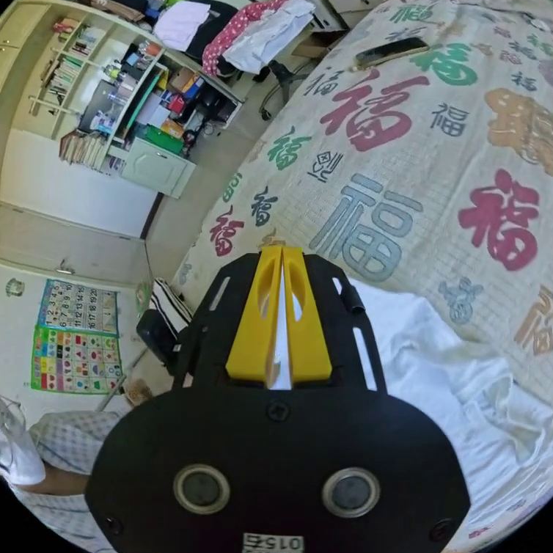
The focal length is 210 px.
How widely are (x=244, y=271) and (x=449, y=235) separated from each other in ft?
0.870

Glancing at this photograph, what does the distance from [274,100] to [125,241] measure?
2.338 metres

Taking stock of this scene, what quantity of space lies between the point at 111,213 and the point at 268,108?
206.5 cm

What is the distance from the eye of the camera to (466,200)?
0.189m

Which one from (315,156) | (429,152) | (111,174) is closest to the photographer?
(429,152)

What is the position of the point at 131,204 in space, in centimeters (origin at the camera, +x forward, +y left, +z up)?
(199.0, 171.7, 79.8)

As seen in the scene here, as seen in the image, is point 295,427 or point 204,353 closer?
point 295,427

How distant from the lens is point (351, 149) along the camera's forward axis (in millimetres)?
306

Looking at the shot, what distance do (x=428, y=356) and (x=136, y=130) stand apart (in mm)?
2235

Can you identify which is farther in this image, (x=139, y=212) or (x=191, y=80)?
(x=139, y=212)

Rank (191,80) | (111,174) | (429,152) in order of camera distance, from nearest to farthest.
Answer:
(429,152) < (191,80) < (111,174)

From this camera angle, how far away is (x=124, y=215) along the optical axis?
79.39 inches

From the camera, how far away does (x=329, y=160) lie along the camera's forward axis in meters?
0.333

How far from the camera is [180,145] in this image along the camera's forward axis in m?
1.634

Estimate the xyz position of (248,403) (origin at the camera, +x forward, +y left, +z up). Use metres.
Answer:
(0.051, 0.008, -0.034)

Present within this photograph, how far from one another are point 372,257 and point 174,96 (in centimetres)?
218.0

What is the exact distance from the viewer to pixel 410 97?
230 millimetres

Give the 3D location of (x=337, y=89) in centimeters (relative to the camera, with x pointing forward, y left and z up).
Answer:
(33.6, -13.7, 42.1)

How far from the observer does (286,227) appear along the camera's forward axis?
0.379m

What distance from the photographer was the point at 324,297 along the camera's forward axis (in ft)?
0.279

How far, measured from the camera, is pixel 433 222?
0.220m

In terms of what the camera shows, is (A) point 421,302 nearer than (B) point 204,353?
No

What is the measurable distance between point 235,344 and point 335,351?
0.113ft
